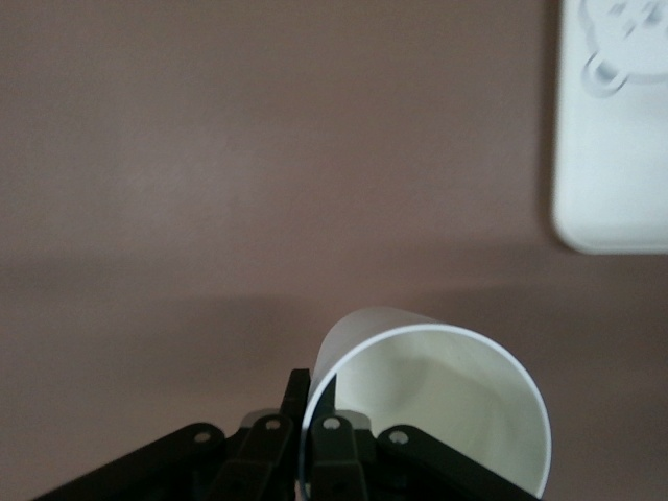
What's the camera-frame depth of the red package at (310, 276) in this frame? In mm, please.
Not in view.
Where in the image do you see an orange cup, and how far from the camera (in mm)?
Not in this picture.
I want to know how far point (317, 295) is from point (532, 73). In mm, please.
234 mm.
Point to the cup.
(438, 407)
